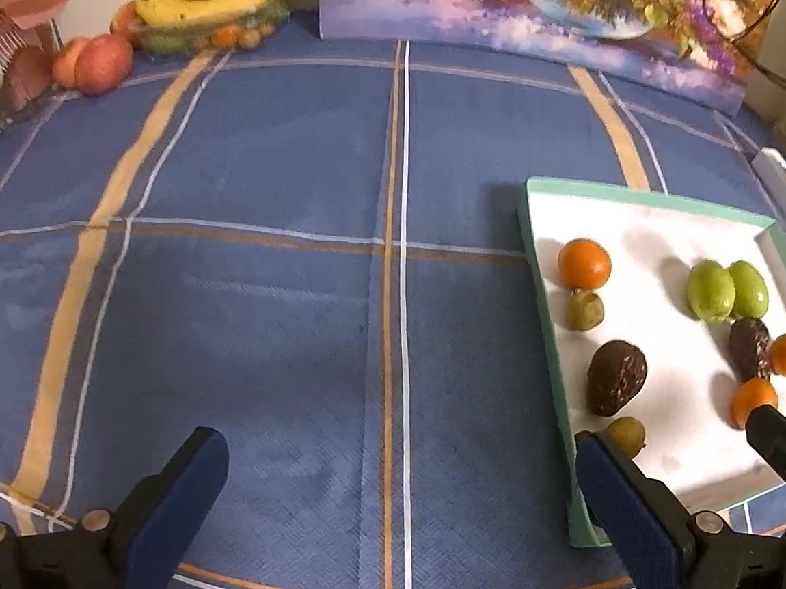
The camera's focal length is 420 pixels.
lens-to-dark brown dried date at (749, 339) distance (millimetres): 213
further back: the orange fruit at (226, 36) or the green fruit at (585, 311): orange fruit
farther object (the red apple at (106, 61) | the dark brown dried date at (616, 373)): red apple
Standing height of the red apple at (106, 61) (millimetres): 53
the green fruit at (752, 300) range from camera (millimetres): 227
